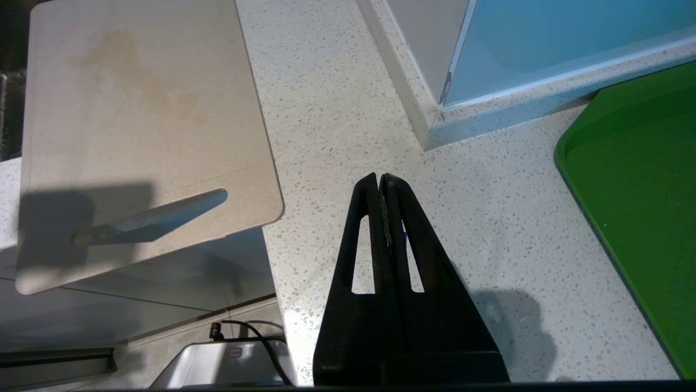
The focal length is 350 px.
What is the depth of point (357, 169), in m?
0.33
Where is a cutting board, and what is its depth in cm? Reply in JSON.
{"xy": [150, 178], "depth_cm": 34.4}
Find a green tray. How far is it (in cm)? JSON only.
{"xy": [627, 145], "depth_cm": 32.2}
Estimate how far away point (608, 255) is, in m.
0.29
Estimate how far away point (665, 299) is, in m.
0.27
